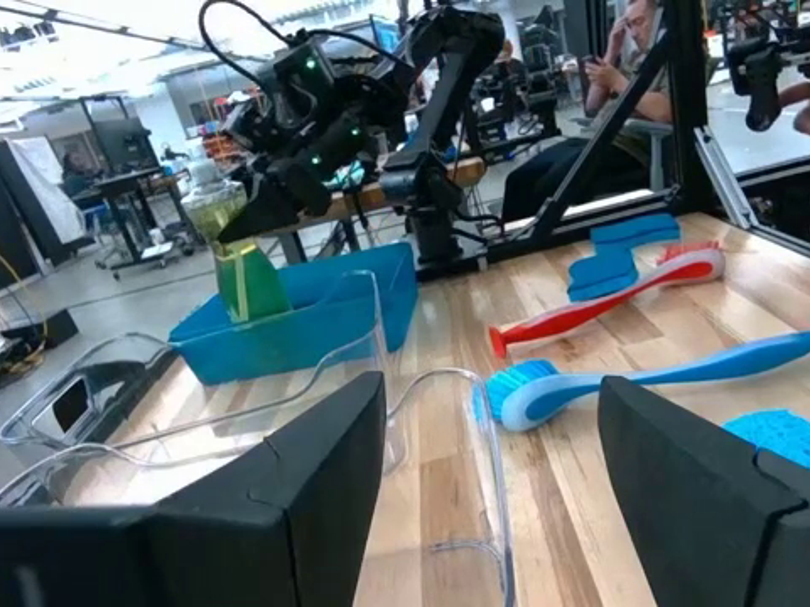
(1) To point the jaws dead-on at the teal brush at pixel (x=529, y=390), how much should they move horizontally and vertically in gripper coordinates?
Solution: 4.5 cm right / 13.8 cm down
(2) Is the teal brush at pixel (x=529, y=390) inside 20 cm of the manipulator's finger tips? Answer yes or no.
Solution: no
